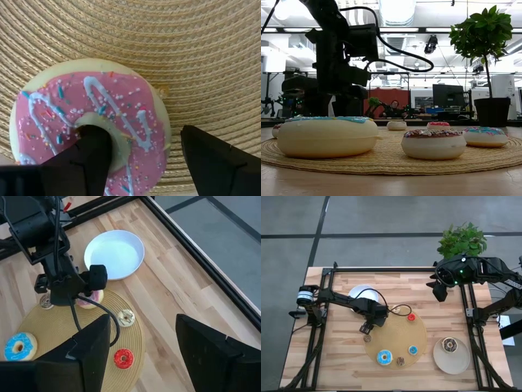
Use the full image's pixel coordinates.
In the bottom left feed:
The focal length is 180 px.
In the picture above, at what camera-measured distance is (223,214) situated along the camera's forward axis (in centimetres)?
180.8

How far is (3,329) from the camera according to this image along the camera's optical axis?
523 millimetres

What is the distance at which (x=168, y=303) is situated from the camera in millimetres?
513

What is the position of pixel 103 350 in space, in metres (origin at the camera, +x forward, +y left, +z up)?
(0.088, 0.013, -0.027)

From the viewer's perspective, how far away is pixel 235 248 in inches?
63.47

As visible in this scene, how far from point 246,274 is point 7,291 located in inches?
64.32

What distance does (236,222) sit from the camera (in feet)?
5.71

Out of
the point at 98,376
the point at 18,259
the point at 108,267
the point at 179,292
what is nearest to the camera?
the point at 98,376

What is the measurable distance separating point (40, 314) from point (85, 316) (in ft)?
0.45

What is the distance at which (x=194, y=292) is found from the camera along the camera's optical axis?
52.1 centimetres

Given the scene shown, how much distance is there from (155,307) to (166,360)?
142mm

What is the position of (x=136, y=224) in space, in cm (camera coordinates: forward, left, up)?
(65.9, -2.1, 25.1)

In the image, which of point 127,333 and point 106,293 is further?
point 106,293

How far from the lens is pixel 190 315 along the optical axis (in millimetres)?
492

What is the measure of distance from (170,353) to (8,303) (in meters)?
0.50

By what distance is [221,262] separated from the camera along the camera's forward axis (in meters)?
1.56

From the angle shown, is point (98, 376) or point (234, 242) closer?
point (98, 376)
